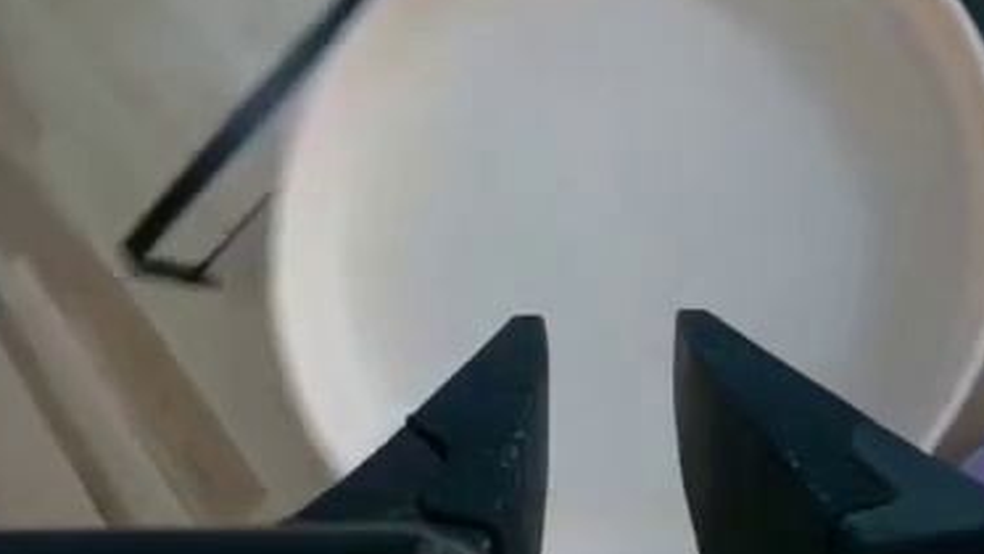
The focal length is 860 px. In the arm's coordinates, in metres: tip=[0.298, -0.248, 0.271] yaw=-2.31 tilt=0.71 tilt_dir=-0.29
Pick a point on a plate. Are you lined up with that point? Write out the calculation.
Plate: at (652, 114)
Where the gripper would land, going straight down: (784, 414)
Offset right in the picture ≈ -0.018 m
Offset up in the picture ≈ 0.077 m
Picture right, in the arm's axes = (cos(yaw), sin(yaw)) = (cos(-2.31), sin(-2.31)) = (-0.674, -0.739)
Picture up, in the arm's axes = (-sin(yaw), cos(yaw)) = (0.739, -0.674)
Move = offset right · picture right + offset up · picture up = -0.018 · (-0.674, -0.739) + 0.077 · (0.739, -0.674) = (0.069, -0.039) m
Target = tip + move = (0.298, -0.248) + (0.069, -0.039) = (0.367, -0.287) m
Distance to move = √(0.069² + (-0.039)²) = 0.079 m
Lined up (within 0.02 m)? 0.079 ≥ 0.02, so no
